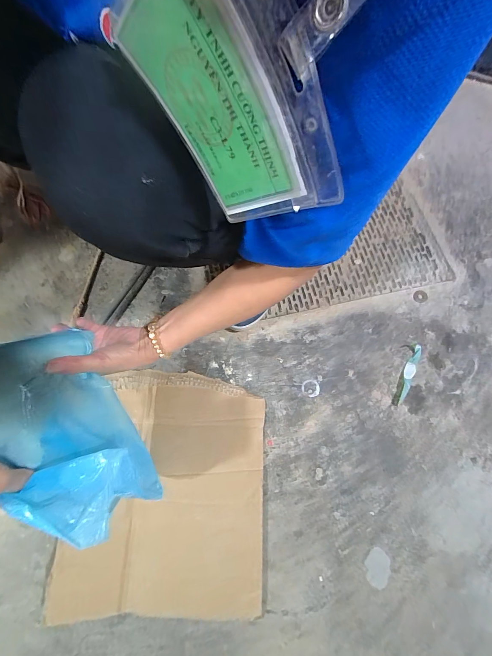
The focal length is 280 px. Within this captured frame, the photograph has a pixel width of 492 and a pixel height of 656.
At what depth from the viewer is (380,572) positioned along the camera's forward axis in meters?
0.383

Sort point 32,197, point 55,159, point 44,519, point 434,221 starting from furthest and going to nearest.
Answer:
point 434,221
point 32,197
point 44,519
point 55,159

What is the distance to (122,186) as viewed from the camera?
0.512 ft

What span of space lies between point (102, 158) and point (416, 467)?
539 mm

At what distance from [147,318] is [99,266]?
0.149m

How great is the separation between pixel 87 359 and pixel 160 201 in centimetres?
22.9

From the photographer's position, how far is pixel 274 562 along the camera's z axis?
0.383m

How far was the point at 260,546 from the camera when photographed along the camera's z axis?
0.381m

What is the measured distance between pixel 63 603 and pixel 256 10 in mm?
575

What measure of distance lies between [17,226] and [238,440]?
610mm

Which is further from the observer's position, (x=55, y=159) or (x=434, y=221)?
(x=434, y=221)

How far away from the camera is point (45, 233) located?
1.829ft

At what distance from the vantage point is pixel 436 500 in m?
0.413

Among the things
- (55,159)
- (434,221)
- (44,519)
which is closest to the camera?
(55,159)

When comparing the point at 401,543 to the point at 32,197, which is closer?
the point at 401,543

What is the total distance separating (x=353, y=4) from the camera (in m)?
0.087

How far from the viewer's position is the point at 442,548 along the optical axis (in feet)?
1.297

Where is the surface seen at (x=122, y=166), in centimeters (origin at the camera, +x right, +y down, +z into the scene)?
(-6.7, -8.6, 15.2)

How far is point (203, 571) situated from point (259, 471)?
154 mm

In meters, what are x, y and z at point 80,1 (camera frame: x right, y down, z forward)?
(-0.083, -0.160, 0.144)

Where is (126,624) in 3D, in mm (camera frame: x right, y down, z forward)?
(-166, 411, 353)

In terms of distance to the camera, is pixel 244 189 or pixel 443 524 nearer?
pixel 244 189

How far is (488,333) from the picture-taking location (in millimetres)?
501
